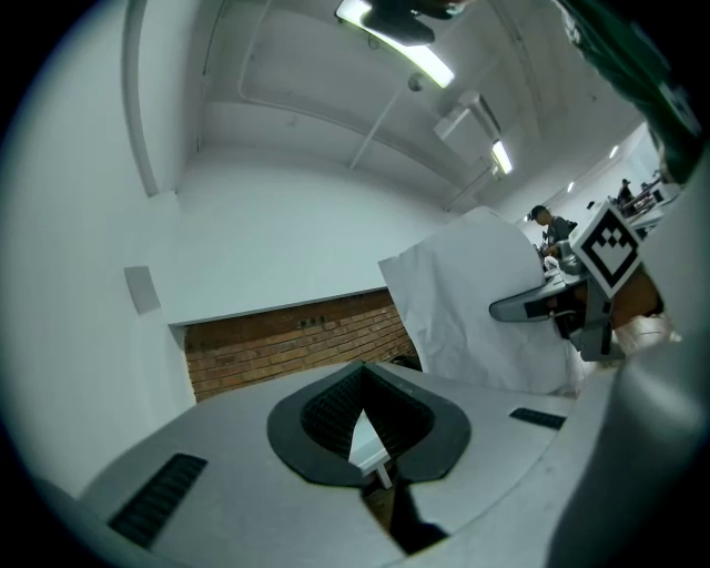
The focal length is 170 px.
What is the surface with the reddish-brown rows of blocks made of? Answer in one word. Brick
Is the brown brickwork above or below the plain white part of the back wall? The brickwork is below the plain white part of the wall.
hey which is further back, the spot at x=466, y=311 or the surface at x=388, y=172 surface at x=388, y=172
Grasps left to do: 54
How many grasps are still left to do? 54 grasps
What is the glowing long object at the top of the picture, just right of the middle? It is a bright ceiling light.
